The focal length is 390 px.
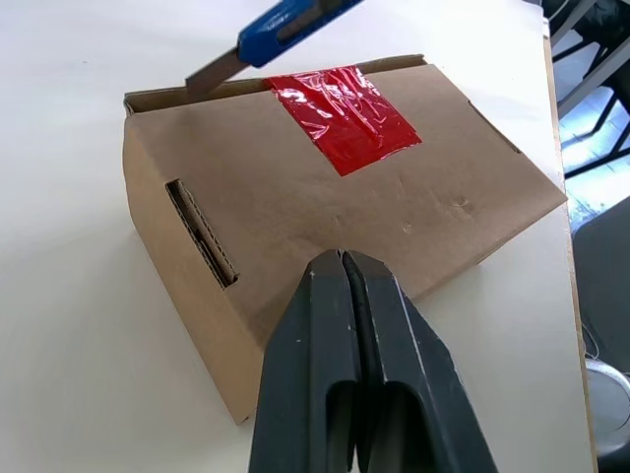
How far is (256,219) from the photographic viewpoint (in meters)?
0.10

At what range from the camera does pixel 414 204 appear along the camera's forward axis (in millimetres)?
125

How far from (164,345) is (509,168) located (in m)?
0.14

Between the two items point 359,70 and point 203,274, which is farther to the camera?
point 359,70

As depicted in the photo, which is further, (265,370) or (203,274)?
(203,274)

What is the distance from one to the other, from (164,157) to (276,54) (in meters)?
0.04

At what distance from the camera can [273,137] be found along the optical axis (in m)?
0.12

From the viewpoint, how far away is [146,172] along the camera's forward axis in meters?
0.11

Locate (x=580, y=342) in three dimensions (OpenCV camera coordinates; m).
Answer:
(0.120, 0.048, 0.174)

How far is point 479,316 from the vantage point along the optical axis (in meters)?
0.17

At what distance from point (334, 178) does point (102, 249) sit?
0.09 m

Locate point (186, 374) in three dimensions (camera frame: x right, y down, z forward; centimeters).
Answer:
(-4.0, 4.3, 12.0)

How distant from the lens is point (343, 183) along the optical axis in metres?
0.12

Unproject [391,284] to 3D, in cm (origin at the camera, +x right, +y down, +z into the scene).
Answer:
(1.6, 1.0, 8.1)

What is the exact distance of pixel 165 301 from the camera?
13.2 cm

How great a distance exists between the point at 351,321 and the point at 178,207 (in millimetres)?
59

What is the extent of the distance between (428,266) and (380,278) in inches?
1.33

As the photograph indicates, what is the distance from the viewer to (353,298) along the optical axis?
0.08 metres

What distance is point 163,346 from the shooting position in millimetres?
123

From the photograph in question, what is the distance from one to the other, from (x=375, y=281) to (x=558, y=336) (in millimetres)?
136

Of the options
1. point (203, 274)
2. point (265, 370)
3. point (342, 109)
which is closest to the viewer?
point (265, 370)

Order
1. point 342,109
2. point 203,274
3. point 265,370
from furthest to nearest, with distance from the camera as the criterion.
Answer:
1. point 342,109
2. point 203,274
3. point 265,370
